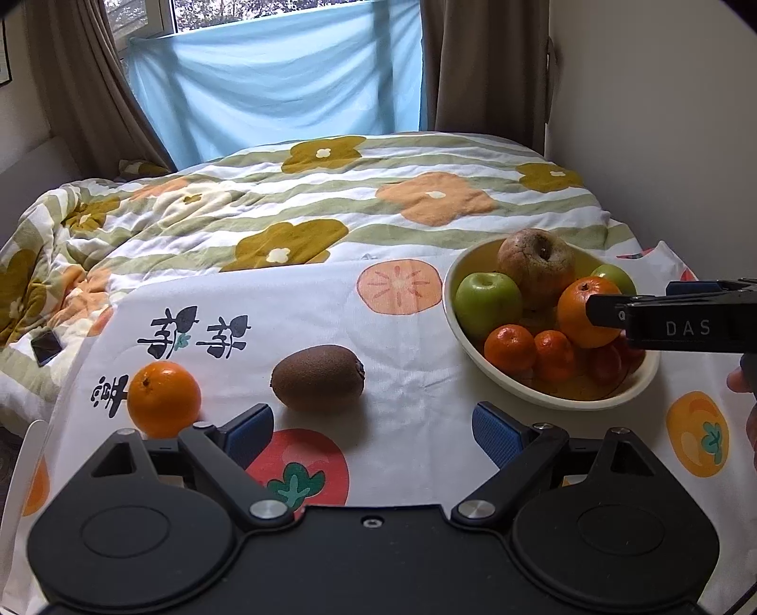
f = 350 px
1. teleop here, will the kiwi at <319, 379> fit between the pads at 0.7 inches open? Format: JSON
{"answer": false}
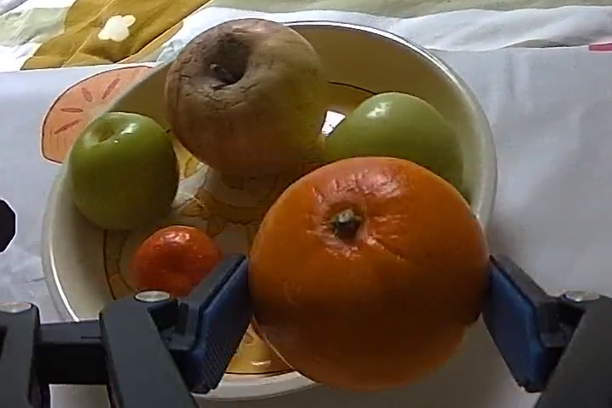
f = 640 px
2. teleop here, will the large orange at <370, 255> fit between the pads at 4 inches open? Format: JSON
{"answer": true}
